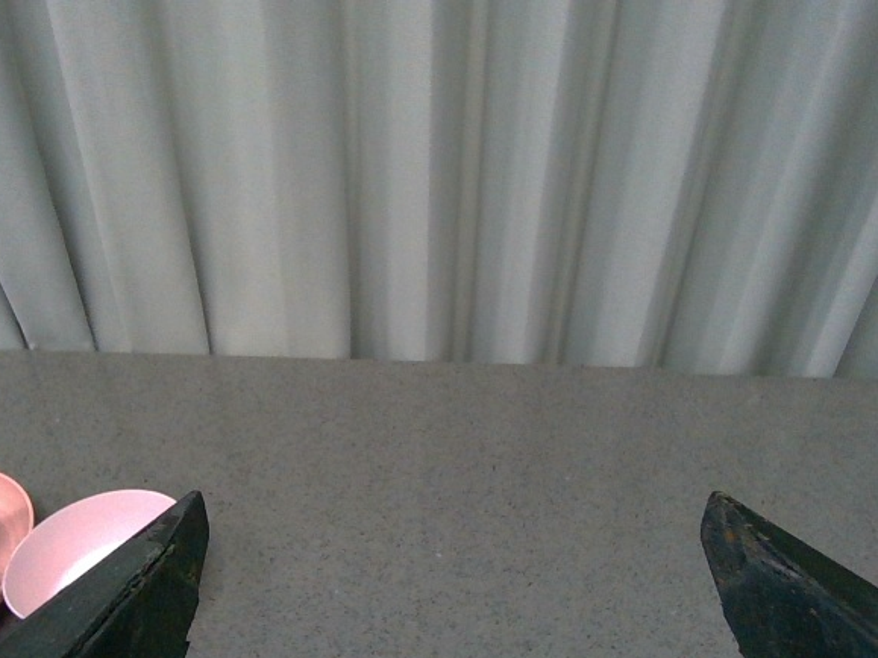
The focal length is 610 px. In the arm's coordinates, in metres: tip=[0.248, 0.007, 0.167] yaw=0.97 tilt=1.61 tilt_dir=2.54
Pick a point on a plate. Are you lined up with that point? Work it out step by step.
Plate: at (78, 537)
Where the gripper would land if lowered straight down: below the picture
Error right in the picture ~ -0.248 m
Error up in the picture ~ 0.256 m
Picture right, in the arm's axes = (cos(yaw), sin(yaw)) = (cos(0.97), sin(0.97)) = (0.565, 0.825)
Picture up, in the arm's axes = (-sin(yaw), cos(yaw)) = (-0.825, 0.565)
Move = error right * picture right + error up * picture up = -0.248 * (0.565, 0.825) + 0.256 * (-0.825, 0.565) = (-0.351, -0.060) m
Target = tip + move = (0.248, 0.007) + (-0.351, -0.060) = (-0.103, -0.053) m
Length of the move = sqrt((-0.351)**2 + (-0.060)**2) = 0.356 m
Lined up (within 0.02 m)? 0.356 >= 0.02, so no
